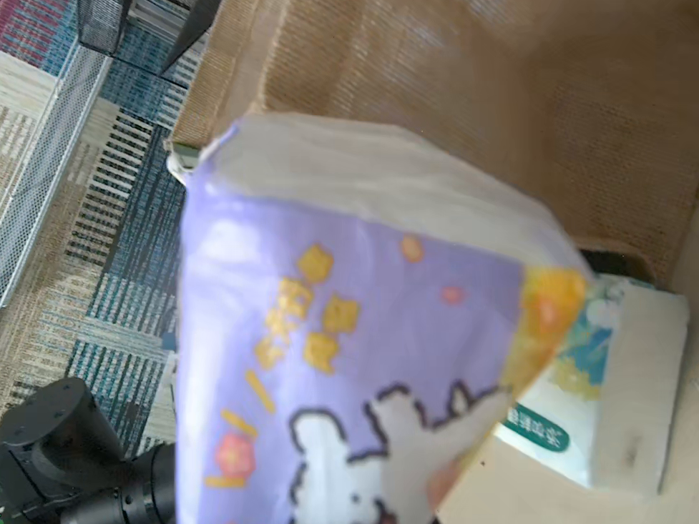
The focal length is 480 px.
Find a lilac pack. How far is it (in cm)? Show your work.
Pixel: (380, 284)
Edges: (177, 387), (514, 396)
Size in pixels = √((514 − 177)² + (396 − 387)²) = 337 px
Real size ≈ 4.4 cm
Depth = focal length × real size ÷ size in pixels = 480 × 4.4 ÷ 337 = 6.3 cm
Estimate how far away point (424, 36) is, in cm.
20.6
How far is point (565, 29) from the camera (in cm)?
24.4
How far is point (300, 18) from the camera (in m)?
0.179
